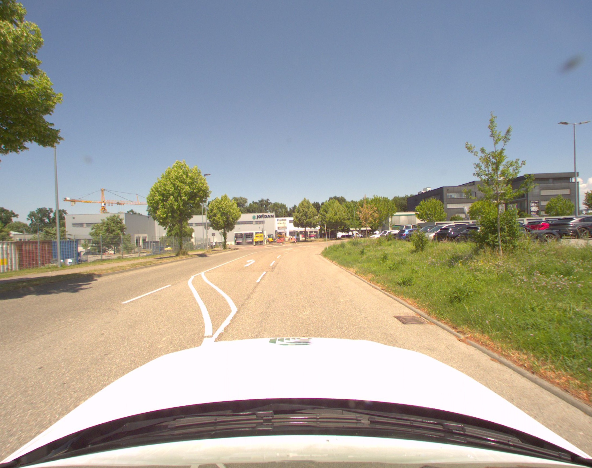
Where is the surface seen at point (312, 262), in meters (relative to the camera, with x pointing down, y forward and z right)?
(1.77, 16.40, 1.00)

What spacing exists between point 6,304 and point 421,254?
1527 cm

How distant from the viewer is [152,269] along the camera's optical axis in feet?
44.4

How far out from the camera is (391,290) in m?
7.23

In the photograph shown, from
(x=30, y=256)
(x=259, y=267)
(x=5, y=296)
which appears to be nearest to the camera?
(x=5, y=296)

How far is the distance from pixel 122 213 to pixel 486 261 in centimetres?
9072

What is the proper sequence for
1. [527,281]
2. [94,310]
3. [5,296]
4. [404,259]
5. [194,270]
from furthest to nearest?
1. [194,270]
2. [404,259]
3. [5,296]
4. [527,281]
5. [94,310]

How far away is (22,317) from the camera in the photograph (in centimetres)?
511

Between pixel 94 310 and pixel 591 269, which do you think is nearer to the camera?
pixel 94 310

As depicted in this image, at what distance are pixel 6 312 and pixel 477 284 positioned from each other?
10475mm

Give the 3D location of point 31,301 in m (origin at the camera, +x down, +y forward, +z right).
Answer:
(1.71, 6.46, -6.76)

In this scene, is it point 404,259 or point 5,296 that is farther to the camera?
point 404,259

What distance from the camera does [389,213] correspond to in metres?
56.1

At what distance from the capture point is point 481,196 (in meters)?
9.15

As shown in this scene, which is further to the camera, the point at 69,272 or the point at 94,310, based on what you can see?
the point at 69,272

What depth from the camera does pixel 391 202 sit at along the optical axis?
55.7 metres

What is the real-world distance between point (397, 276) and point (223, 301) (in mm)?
5759

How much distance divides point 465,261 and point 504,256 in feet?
5.01

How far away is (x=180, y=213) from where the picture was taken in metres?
21.0

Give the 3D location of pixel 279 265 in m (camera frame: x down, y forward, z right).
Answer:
(1.79, 15.16, -0.98)

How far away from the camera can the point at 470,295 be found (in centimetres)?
542

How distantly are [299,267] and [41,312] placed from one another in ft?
33.9

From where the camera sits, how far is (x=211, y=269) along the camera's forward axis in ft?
43.2
